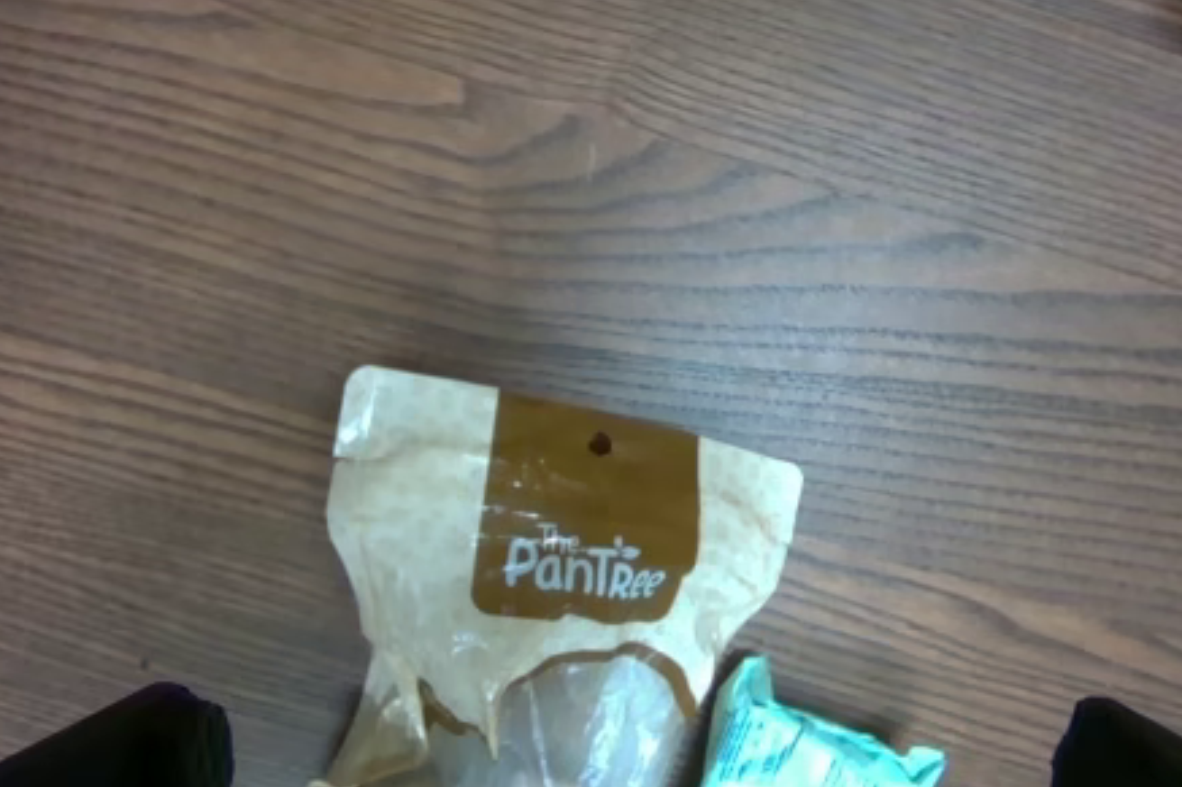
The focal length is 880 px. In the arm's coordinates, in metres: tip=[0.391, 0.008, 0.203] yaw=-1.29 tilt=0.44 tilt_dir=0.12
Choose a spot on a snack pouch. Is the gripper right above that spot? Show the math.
Snack pouch: at (561, 534)
Spot straight below the gripper: (589, 534)
Offset right in the picture ≈ -0.008 m
Offset up in the picture ≈ 0.000 m
Picture right, in the arm's axes = (cos(yaw), sin(yaw)) = (cos(-1.29), sin(-1.29)) = (0.277, -0.961)
Picture up, in the arm's axes = (-sin(yaw), cos(yaw)) = (0.961, 0.277)
Move = offset right × picture right + offset up × picture up = -0.008 × (0.277, -0.961) + 0.000 × (0.961, 0.277) = (-0.002, 0.008) m
New position = tip + move = (0.391, 0.008) + (-0.002, 0.008) = (0.389, 0.016) m
Length of the move = √((-0.002)² + 0.008²) = 0.008 m
Lined up (within 0.02 m)? 0.008 < 0.02, so yes
